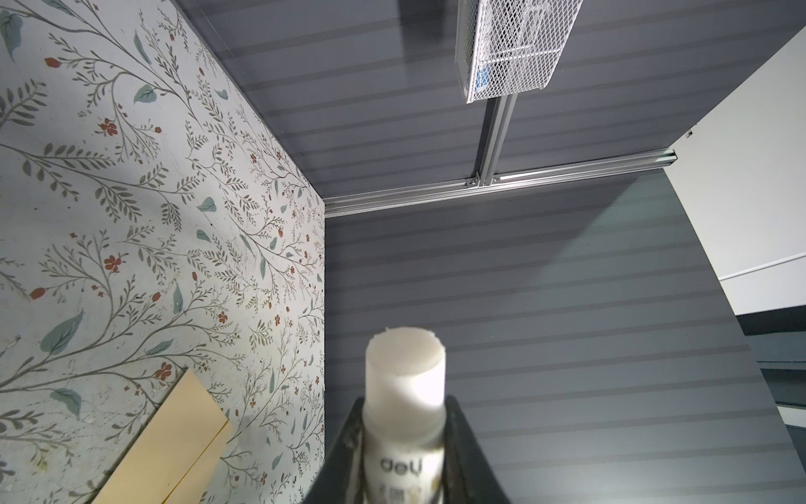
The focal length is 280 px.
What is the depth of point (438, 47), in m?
0.449
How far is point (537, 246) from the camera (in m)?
0.727
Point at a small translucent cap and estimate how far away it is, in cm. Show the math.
Position in the image: (404, 401)
Endpoints: (365, 382), (444, 382)
Apparent span = 444 - 365 = 79 px
True span ≈ 2.1 cm
Distance from the camera = focal length × true span / apparent span = 280 × 2.1 / 79 = 7.4 cm
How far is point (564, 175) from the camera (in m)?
0.759
